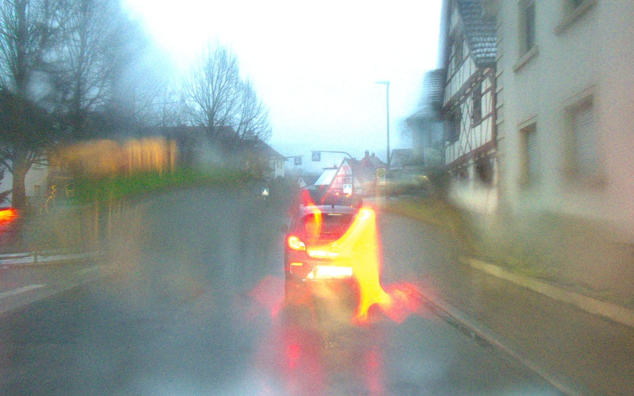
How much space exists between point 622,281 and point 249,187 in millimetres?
55685

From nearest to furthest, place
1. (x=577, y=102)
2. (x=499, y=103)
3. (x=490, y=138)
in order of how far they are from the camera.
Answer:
(x=577, y=102), (x=499, y=103), (x=490, y=138)

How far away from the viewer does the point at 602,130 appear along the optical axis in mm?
8313

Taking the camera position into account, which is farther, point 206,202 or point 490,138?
point 206,202

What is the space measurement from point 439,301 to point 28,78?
15.3m

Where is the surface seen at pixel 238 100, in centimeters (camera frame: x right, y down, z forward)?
(-517, -612, 3699)

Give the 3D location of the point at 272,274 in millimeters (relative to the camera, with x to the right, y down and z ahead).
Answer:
(-669, 1088, 8430)

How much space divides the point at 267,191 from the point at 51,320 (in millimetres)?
55094

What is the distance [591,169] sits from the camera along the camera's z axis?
9.11 m

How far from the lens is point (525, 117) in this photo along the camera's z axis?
12001mm

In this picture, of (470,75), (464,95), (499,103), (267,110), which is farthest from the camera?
(267,110)

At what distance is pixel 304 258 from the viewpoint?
8581mm

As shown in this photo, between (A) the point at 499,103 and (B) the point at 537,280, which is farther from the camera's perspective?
(A) the point at 499,103

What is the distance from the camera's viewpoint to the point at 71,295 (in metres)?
9.04

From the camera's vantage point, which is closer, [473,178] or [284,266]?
[284,266]

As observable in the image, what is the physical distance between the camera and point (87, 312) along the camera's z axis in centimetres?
776

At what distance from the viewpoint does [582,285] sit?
811 cm

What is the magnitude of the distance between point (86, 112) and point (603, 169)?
16006 millimetres

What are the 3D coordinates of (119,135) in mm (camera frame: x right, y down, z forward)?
(-6887, -2082, 19728)

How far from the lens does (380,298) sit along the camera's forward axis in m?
8.56

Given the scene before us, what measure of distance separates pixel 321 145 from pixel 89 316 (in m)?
46.3

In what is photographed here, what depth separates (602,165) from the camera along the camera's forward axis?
8.31 metres

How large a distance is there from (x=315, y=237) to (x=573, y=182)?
4.40 m
